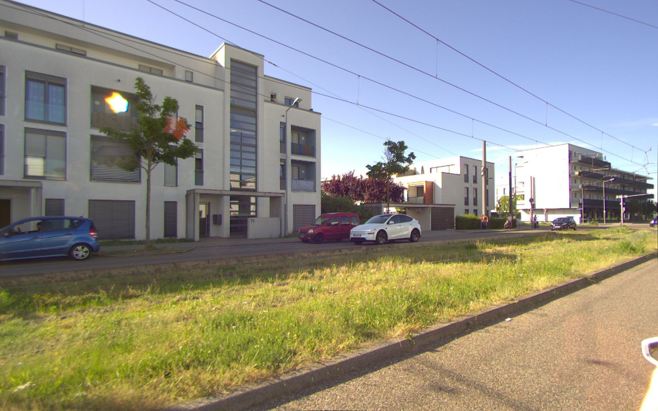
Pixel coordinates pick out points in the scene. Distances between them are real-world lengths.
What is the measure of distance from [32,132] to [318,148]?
18.5m

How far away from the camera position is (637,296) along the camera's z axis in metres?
5.86

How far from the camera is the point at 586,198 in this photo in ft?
243

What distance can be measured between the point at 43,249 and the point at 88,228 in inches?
56.7

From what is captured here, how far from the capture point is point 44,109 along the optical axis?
1769 cm

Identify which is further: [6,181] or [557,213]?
[557,213]

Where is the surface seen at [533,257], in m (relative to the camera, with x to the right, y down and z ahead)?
(5.29, 1.25, 8.87)

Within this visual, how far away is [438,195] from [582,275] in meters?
34.7

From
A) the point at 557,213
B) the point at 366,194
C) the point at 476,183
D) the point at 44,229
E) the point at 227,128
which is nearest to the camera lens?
the point at 44,229

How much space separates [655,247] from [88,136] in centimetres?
2792

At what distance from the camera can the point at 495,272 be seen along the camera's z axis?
7.04 metres

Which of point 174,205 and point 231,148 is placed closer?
point 174,205

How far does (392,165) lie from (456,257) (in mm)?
11903

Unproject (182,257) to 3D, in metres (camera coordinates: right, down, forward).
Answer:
(-5.22, 1.67, 11.79)

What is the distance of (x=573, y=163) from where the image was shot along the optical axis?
7492 centimetres

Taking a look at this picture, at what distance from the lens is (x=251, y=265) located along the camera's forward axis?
9707mm

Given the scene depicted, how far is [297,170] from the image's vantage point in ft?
96.0

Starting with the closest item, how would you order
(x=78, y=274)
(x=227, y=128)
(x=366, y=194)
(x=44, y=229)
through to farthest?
(x=78, y=274), (x=44, y=229), (x=227, y=128), (x=366, y=194)

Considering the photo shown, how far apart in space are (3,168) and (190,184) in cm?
881

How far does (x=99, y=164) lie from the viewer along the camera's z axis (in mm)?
19099

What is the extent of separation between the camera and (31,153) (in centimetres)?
1730

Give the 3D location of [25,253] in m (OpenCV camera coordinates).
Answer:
(-10.33, 1.47, 11.38)

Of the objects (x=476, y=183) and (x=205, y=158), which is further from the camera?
(x=476, y=183)
